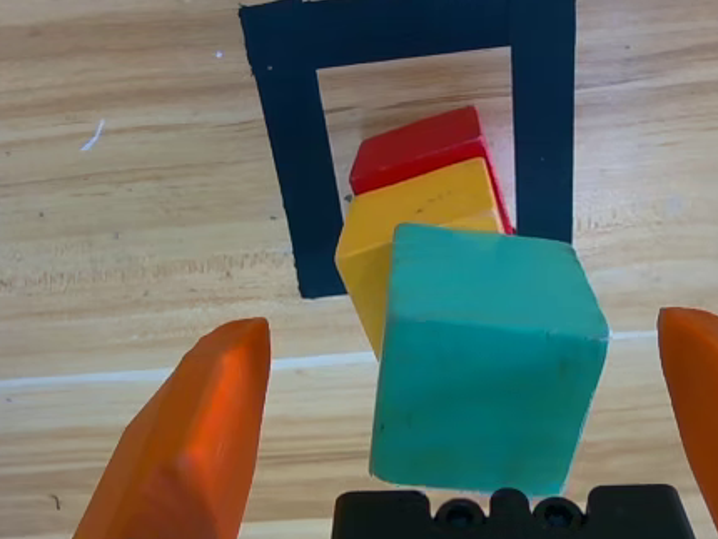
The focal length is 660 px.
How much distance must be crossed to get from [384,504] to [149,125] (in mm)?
186

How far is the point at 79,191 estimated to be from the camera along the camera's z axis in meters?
0.24

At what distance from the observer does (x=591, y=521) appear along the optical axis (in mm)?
72

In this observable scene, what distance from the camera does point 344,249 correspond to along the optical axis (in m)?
0.16

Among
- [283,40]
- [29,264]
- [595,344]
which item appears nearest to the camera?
[595,344]

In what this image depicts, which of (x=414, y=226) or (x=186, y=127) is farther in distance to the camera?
(x=186, y=127)

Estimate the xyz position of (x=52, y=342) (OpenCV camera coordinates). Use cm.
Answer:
(-12.3, 3.0, 27.5)

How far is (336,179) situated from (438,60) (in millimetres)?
53

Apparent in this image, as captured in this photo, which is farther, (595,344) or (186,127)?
(186,127)

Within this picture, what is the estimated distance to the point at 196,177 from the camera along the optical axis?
9.31 inches

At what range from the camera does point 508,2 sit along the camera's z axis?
20.0 cm

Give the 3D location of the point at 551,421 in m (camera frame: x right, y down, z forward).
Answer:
(0.035, 0.028, 0.115)

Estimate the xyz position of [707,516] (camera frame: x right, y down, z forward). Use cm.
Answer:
(16.2, 11.5, 28.5)

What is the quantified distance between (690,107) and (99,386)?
251 mm

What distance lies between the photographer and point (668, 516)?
7.1cm

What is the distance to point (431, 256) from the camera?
129 mm

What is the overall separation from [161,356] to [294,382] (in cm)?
5.5

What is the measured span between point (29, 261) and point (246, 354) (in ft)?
0.56

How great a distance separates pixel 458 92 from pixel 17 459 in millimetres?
253

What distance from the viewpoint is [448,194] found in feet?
0.53

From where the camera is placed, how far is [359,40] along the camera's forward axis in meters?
0.21

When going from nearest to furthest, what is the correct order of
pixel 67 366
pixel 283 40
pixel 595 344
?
pixel 595 344
pixel 283 40
pixel 67 366

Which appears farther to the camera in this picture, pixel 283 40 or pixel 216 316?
pixel 216 316
